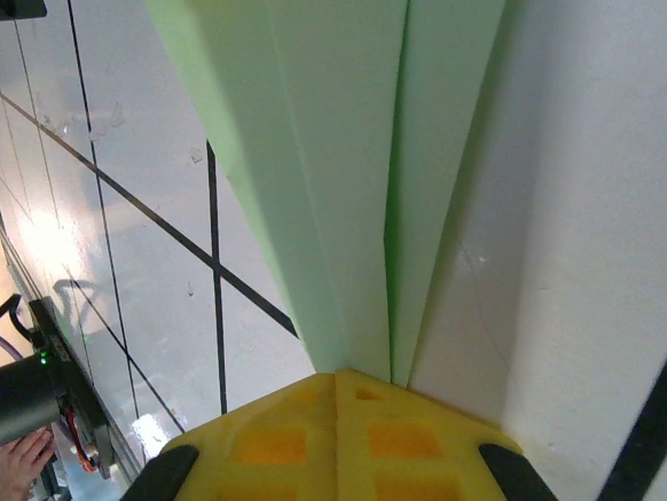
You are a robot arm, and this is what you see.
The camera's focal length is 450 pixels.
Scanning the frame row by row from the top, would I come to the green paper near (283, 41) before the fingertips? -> yes
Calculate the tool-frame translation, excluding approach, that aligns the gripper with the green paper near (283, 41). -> 0.9 cm to the left, then 6.7 cm up
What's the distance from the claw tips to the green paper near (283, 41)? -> approx. 6.9 cm
